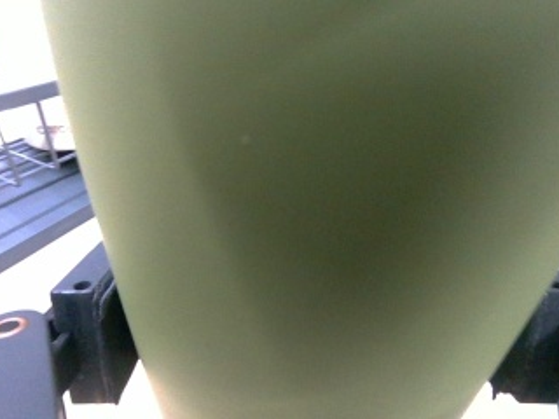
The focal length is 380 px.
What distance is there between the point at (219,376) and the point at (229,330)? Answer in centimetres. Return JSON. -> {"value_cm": 1.2}
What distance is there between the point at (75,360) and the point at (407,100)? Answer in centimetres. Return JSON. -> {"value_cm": 7.0}
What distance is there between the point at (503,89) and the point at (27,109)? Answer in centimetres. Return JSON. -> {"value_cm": 29.1}
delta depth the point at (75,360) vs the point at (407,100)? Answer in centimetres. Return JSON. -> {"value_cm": 3.1}
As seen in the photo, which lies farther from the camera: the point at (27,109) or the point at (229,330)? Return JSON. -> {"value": "point at (27,109)"}
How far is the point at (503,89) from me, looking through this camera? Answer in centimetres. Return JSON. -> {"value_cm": 3.8}
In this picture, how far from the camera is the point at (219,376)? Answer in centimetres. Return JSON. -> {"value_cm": 6.2}
